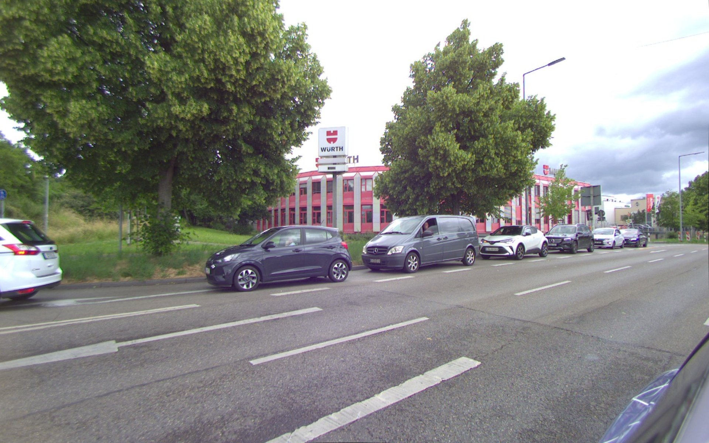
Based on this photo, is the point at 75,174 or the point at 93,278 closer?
the point at 93,278

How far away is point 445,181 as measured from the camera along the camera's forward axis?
57.4ft

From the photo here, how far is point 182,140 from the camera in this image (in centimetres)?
1028

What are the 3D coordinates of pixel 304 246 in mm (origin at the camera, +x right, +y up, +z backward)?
(-1127, -686, -9100)

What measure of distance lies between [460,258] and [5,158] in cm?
3334

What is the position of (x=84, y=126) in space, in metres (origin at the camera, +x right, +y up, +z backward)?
(-6.48, 2.14, -8.96)

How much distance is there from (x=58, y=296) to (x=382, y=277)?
745cm

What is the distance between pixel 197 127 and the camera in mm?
9239

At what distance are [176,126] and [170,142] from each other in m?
1.00

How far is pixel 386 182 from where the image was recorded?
20553mm

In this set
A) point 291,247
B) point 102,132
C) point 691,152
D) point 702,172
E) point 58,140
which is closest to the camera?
point 291,247

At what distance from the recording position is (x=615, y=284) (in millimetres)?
8927

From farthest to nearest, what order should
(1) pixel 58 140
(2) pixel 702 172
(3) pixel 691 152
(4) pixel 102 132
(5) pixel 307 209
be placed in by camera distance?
(2) pixel 702 172, (3) pixel 691 152, (5) pixel 307 209, (1) pixel 58 140, (4) pixel 102 132

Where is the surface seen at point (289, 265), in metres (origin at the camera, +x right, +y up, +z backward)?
(-1.45, -1.11, -8.81)

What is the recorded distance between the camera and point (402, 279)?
9.58 metres

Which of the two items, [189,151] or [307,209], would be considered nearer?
[189,151]

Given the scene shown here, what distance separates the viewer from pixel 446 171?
16055 millimetres

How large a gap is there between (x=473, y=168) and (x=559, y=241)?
693cm

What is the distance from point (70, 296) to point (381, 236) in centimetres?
837

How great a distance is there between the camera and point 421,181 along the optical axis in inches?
752

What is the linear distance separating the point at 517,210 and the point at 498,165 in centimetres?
2944

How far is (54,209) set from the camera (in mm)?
26329
